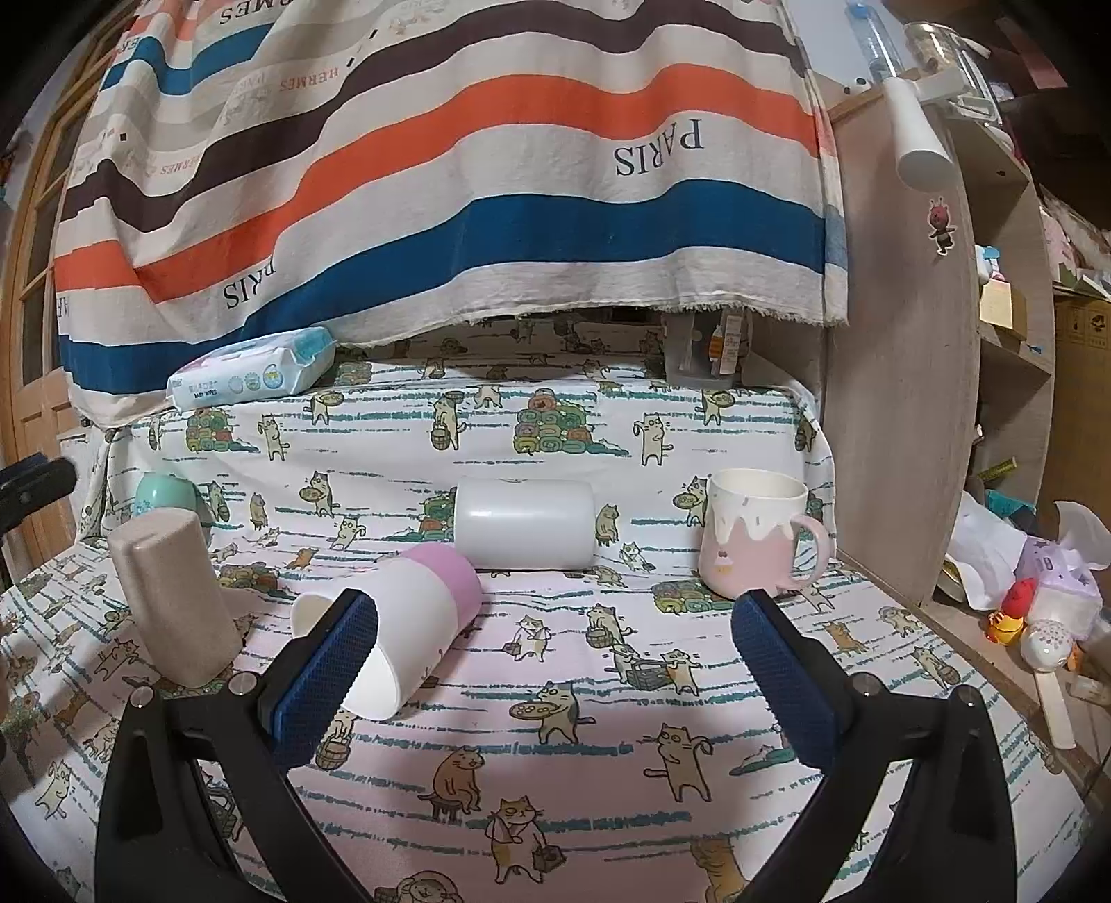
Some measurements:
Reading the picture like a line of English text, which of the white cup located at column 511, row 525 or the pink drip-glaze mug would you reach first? the white cup
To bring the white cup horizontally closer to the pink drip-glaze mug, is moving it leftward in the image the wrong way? yes
